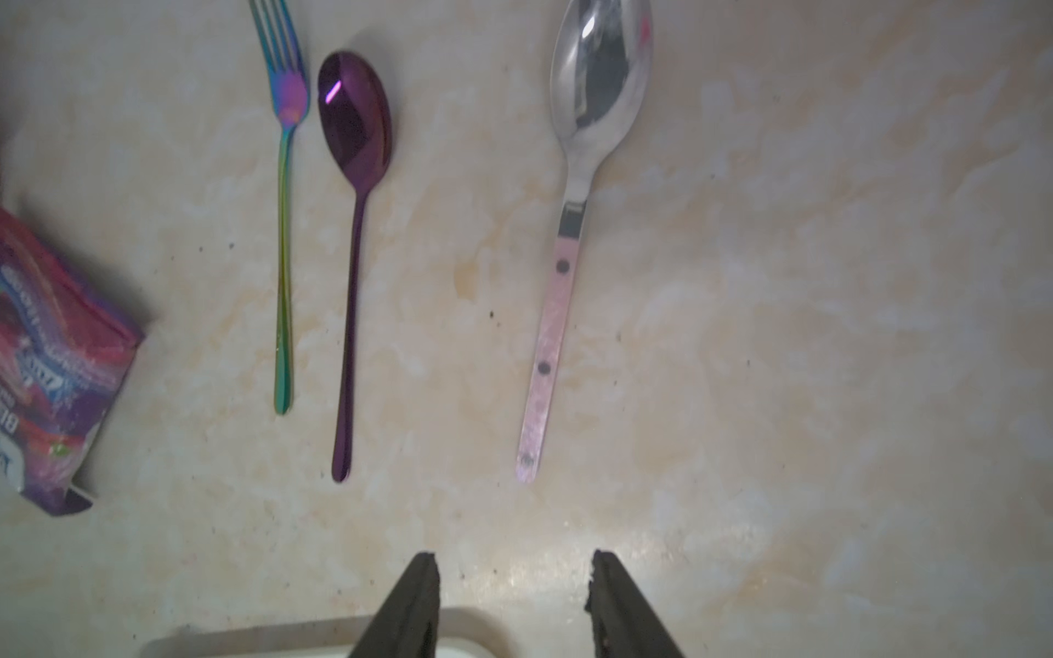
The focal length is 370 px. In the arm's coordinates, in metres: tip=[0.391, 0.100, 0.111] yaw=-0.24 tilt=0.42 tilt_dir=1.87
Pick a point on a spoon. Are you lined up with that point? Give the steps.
Spoon: at (601, 58)
Going straight down, the gripper lands at: (575, 423)
Gap right in the picture ≈ 0.009 m
Gap up in the picture ≈ 0.153 m
Picture right, in the arm's axes = (cos(yaw), sin(yaw)) = (cos(-0.24), sin(-0.24)) = (0.971, -0.238)
Picture up, in the arm's axes = (-sin(yaw), cos(yaw)) = (0.238, 0.971)
Move = gap right × picture right + gap up × picture up = 0.009 × (0.971, -0.238) + 0.153 × (0.238, 0.971) = (0.045, 0.146) m
Goal = tip + move = (0.391, 0.100) + (0.045, 0.146) = (0.436, 0.246) m
Length of the move = √(0.045² + 0.146²) = 0.153 m
Lined up (within 0.02 m)? 0.153 ≥ 0.02, so no
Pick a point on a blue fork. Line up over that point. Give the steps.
Blue fork: at (283, 58)
Going straight down, the gripper lands at: (575, 423)
Gap right in the picture ≈ -0.158 m
Gap up in the picture ≈ 0.178 m
Picture right, in the arm's axes = (cos(yaw), sin(yaw)) = (cos(-0.24), sin(-0.24)) = (0.971, -0.238)
Picture up, in the arm's axes = (-sin(yaw), cos(yaw)) = (0.238, 0.971)
Move = gap right × picture right + gap up × picture up = -0.158 × (0.971, -0.238) + 0.178 × (0.238, 0.971) = (-0.111, 0.210) m
Goal = tip + move = (0.391, 0.100) + (-0.111, 0.210) = (0.280, 0.310) m
Length of the move = √((-0.111)² + 0.210²) = 0.238 m
Lined up before the move (within 0.02 m)? 0.238 ≥ 0.02, so no
